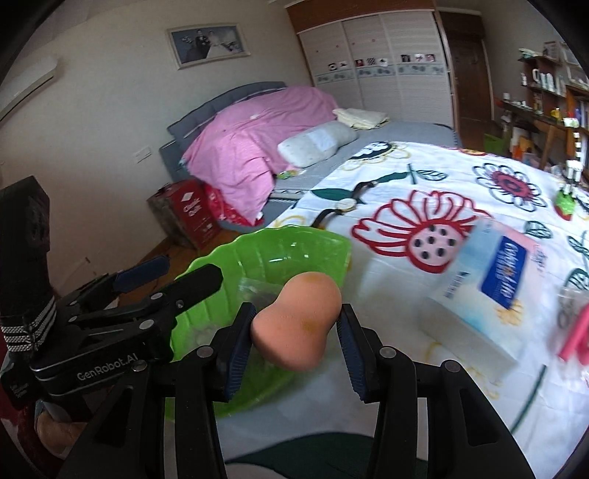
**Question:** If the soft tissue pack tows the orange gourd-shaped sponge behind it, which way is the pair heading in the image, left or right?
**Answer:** right

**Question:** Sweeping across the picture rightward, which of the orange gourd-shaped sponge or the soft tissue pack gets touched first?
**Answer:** the orange gourd-shaped sponge

